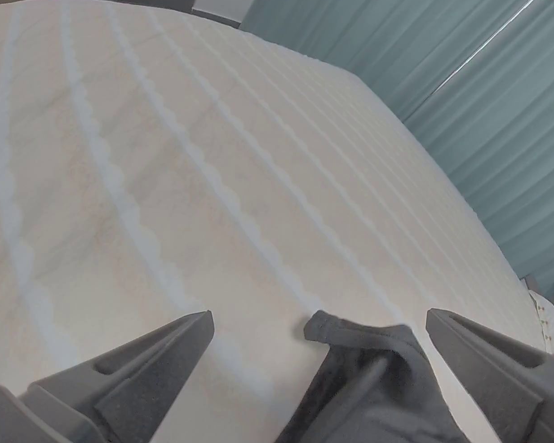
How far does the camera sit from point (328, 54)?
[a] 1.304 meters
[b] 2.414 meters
a
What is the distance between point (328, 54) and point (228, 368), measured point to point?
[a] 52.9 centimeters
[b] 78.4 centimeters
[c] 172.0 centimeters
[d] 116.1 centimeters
c
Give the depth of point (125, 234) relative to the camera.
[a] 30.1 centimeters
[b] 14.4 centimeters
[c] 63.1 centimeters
b
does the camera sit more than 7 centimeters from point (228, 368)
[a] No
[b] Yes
b
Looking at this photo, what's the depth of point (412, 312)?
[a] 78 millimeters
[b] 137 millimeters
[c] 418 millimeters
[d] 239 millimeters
d
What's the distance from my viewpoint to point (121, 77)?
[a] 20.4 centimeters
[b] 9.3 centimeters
a
